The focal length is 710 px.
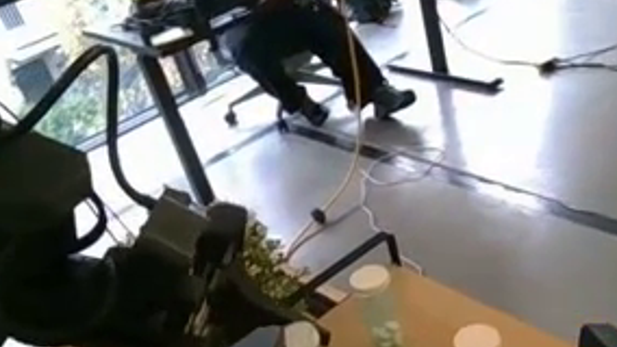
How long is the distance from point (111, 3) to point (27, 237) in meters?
3.437

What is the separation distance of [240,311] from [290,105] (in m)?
2.805

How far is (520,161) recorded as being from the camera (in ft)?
8.537

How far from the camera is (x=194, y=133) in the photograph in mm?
3613

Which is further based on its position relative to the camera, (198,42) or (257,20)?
(257,20)

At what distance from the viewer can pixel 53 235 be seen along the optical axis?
16.26 inches

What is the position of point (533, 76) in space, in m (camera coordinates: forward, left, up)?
(3.203, -1.037, 0.442)

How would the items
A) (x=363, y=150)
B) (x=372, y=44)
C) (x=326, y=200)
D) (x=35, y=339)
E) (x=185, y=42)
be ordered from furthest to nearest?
(x=372, y=44), (x=363, y=150), (x=326, y=200), (x=185, y=42), (x=35, y=339)

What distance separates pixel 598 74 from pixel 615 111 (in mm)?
378

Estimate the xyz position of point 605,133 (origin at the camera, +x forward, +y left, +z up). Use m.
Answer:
(2.612, -1.132, 0.153)

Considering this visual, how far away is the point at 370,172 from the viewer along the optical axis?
2.839 meters

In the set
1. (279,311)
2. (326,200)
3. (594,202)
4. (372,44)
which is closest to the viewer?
(279,311)

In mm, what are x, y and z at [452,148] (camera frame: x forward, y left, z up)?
(2815, -585, 97)

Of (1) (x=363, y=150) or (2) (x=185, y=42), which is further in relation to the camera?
(1) (x=363, y=150)

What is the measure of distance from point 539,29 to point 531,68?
48.6cm

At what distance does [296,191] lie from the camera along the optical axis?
2.857 m

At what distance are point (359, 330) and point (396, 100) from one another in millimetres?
2750

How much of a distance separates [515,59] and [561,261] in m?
1.604

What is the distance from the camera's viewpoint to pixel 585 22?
11.709ft

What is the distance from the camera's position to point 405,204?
2557 mm

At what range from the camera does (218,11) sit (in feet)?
8.131

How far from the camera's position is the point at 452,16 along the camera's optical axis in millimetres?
4136

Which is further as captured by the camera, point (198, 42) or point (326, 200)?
point (326, 200)
